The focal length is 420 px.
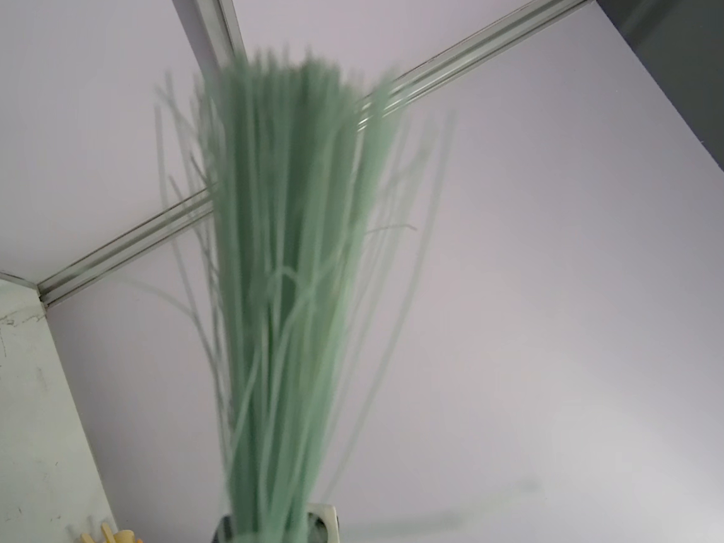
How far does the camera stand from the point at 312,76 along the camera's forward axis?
0.062m

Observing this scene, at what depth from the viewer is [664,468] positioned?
0.639 metres

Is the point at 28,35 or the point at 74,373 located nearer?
the point at 28,35

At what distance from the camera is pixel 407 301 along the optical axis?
2.135 feet

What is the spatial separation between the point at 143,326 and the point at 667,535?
761 millimetres

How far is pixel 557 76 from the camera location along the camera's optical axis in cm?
75.0

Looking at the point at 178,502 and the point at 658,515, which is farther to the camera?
the point at 658,515

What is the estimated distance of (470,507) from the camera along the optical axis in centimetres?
60.9

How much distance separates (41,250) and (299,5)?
452 mm

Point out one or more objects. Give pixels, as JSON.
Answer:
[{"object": "bristles", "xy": [282, 287]}]

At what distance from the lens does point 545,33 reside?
2.507 feet

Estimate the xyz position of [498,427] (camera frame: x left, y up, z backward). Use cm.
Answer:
(-17.9, -20.4, -63.2)

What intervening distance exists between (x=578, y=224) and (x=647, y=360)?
0.193m

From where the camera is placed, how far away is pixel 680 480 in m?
0.637

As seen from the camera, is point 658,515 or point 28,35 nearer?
point 28,35

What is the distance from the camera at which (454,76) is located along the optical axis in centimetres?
73.9

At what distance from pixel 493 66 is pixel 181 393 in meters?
0.680

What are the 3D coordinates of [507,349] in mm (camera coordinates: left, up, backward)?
(-195, -105, -656)
